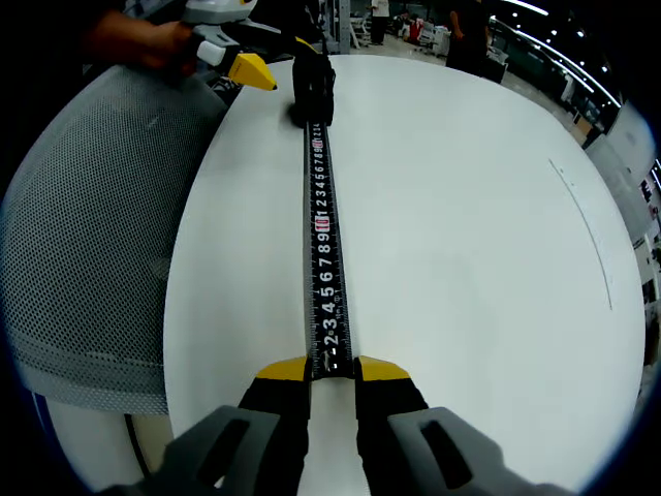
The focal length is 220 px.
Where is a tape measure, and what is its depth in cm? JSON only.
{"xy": [328, 343], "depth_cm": 11.8}
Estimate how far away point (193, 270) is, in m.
0.155
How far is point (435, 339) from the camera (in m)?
0.131
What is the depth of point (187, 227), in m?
0.173
